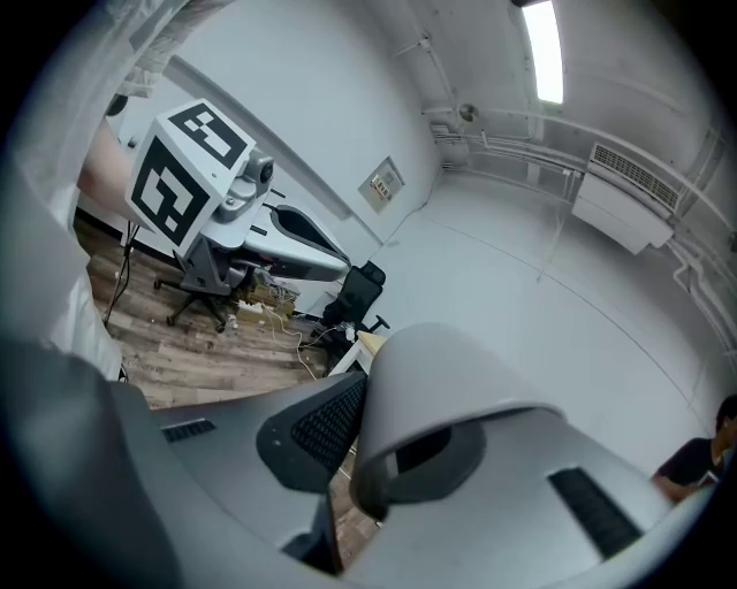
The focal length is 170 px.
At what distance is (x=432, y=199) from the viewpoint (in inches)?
85.05

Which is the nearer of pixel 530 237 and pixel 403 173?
pixel 530 237

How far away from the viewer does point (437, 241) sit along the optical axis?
6.336ft

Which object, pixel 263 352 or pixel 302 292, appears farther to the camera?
pixel 302 292

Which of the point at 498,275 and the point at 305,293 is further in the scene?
the point at 305,293

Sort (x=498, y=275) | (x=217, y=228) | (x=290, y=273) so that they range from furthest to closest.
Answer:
(x=498, y=275), (x=290, y=273), (x=217, y=228)

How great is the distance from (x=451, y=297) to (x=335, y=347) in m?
1.261

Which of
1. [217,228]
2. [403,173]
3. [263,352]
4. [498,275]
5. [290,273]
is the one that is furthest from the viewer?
[403,173]

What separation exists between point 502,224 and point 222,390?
2703mm

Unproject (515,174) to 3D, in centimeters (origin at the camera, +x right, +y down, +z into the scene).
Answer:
(165.3, -134.3, 142.2)

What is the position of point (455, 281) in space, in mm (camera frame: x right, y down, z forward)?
(861, -101, 1671)

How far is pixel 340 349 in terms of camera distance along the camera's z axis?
158.3 cm

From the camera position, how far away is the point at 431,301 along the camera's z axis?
174.5 centimetres

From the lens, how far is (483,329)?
4.548 feet

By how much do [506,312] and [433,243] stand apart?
3.578 feet

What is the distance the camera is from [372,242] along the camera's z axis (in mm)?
2133

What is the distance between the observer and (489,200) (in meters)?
1.690

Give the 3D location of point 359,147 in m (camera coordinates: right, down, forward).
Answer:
(-0.107, -1.377, 1.389)

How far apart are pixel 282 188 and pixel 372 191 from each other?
0.921 metres

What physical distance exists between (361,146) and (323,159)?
16.07 inches

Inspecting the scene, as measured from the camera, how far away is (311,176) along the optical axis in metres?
1.356

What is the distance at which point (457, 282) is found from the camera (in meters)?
1.656

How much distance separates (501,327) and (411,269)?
1.119m
